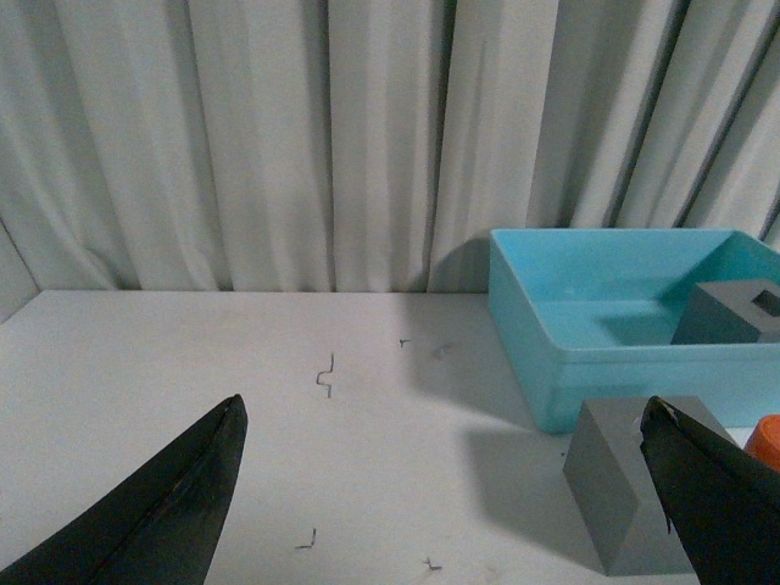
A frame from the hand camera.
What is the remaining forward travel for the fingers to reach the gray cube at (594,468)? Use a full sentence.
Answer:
The forward distance from the fingertips along the gripper's axis to the gray cube at (594,468) is 16.1 cm.
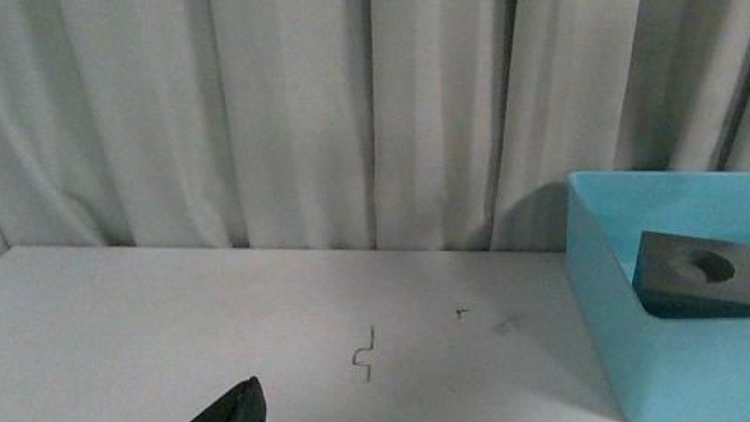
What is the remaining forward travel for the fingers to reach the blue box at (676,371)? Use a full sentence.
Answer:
The forward distance from the fingertips along the gripper's axis to the blue box at (676,371) is 23.1 cm.
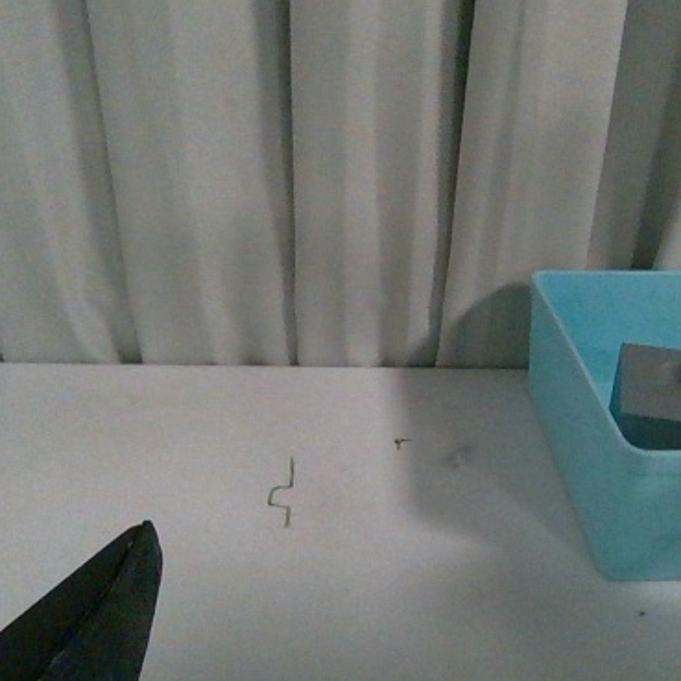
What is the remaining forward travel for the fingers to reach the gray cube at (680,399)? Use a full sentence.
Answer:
The forward distance from the fingertips along the gripper's axis to the gray cube at (680,399) is 31.0 cm.
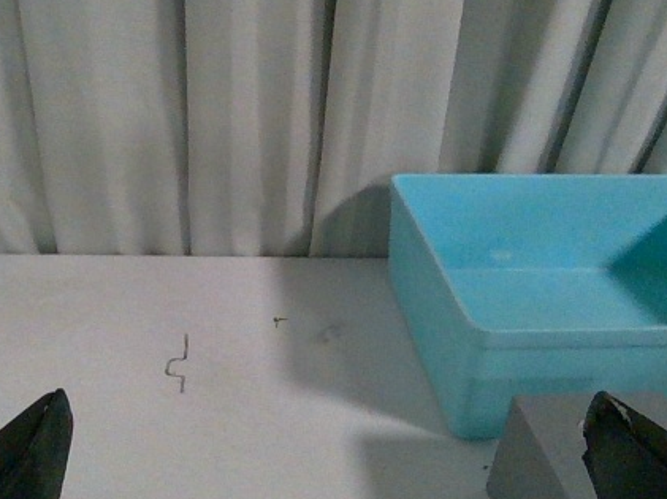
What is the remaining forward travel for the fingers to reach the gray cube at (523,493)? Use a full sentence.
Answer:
The forward distance from the fingertips along the gripper's axis to the gray cube at (523,493) is 16.1 cm.
